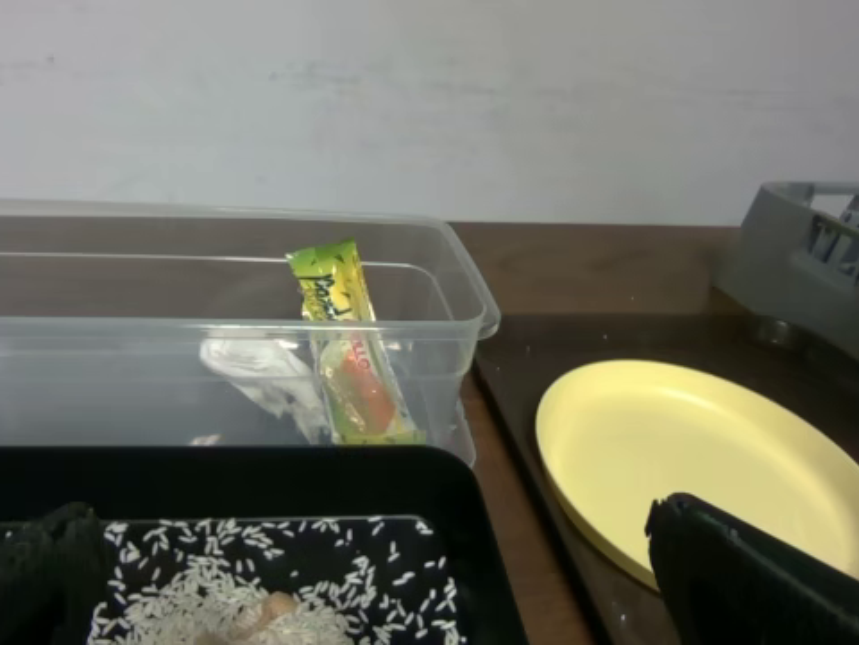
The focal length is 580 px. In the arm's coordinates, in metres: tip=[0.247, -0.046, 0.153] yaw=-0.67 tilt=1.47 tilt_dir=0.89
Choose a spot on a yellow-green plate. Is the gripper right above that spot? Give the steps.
Yellow-green plate: pixel (652, 430)
Going straight down, the gripper lands: below the picture
Gap right in the picture ≈ 0.195 m
Gap up in the picture ≈ 0.213 m
Picture right, in the arm's axes = (cos(yaw), sin(yaw)) = (cos(-0.67), sin(-0.67)) = (0.784, -0.621)
Picture up, in the arm's axes = (-sin(yaw), cos(yaw)) = (0.621, 0.784)
Move = gap right · picture right + gap up · picture up = 0.195 · (0.784, -0.621) + 0.213 · (0.621, 0.784) = (0.285, 0.046) m
New position = tip + move = (0.247, -0.046) + (0.285, 0.046) = (0.532, 0.000) m
Length of the move = √(0.285² + 0.046²) = 0.289 m
Lined up (within 0.02 m)? 0.289 ≥ 0.02, so no
